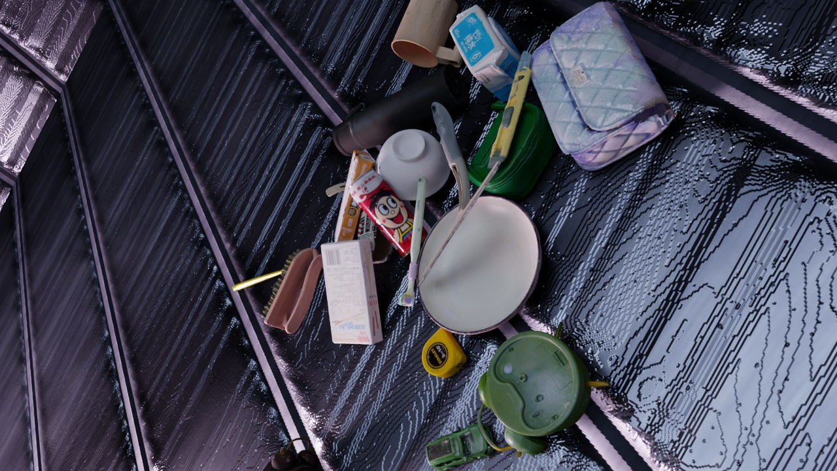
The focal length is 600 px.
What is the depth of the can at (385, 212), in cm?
89.0
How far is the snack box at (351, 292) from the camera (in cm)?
91.5
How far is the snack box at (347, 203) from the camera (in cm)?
96.4
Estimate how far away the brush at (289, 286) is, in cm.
101.4
